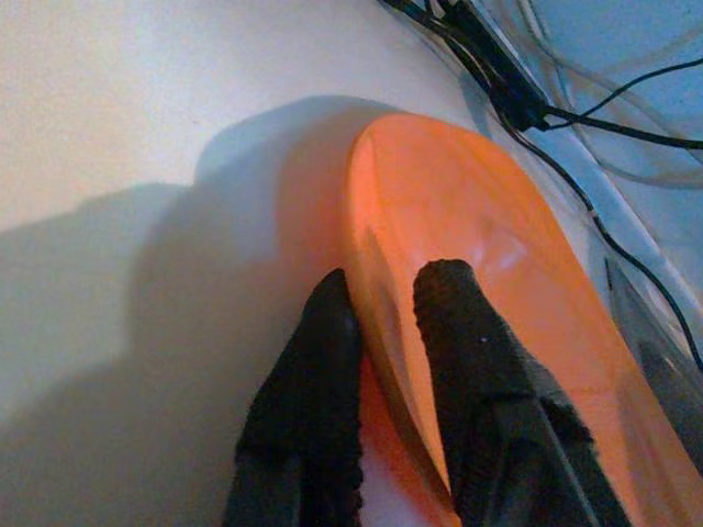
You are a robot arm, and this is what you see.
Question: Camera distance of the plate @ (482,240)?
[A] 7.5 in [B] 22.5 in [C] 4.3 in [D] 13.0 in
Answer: A

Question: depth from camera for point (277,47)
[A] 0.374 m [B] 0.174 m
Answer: B

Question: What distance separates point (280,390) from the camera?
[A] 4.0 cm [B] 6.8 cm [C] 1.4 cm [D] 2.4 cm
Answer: B

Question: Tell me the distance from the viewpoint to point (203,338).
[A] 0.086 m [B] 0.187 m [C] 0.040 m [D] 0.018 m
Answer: A

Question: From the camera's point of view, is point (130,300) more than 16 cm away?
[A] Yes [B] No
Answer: B

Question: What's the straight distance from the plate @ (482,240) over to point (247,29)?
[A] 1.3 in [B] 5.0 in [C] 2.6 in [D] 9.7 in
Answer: B

